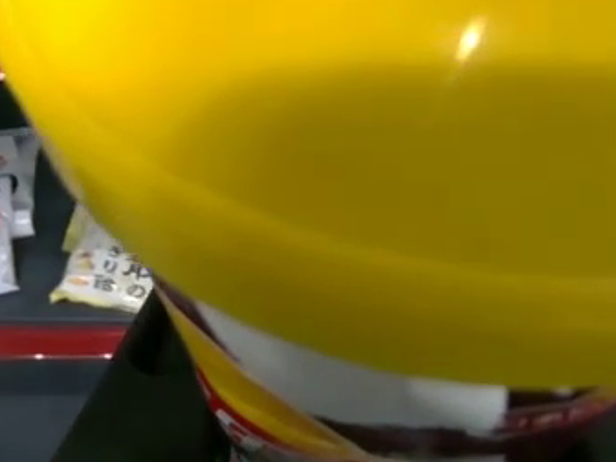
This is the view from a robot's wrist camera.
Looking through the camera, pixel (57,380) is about 104.3 cm away.
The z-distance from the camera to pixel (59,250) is 74.4 cm.
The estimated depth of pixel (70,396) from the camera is 103.0 cm.
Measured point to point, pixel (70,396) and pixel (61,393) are 1.8 cm apart.
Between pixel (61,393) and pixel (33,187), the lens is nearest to pixel (33,187).
